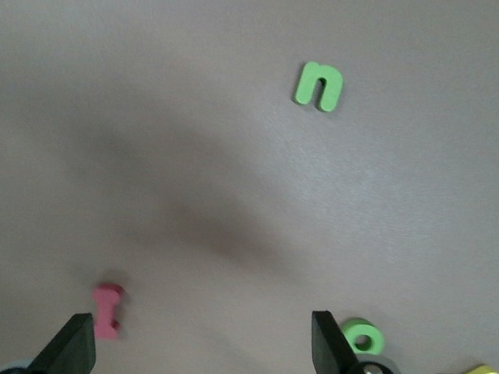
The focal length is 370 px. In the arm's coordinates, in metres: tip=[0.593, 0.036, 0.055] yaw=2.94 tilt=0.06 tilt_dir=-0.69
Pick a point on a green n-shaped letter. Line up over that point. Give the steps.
Green n-shaped letter: pixel (316, 72)
Going straight down, the gripper lands at: (214, 272)
Error right in the image ≈ 0.059 m
Error up in the image ≈ 0.116 m
Image right, in the arm's axes = (cos(yaw), sin(yaw)) = (cos(2.94), sin(2.94)) = (-0.980, 0.200)
Image up, in the arm's axes = (-sin(yaw), cos(yaw)) = (-0.200, -0.980)
Move = error right × image right + error up × image up = 0.059 × (-0.980, 0.200) + 0.116 × (-0.200, -0.980) = (-0.081, -0.102) m
New position = tip + move = (0.593, 0.036) + (-0.081, -0.102) = (0.512, -0.066) m
Distance to move = √((-0.081)² + (-0.102)²) = 0.130 m
Already lined up (within 0.02 m)? 0.130 ≥ 0.02, so no
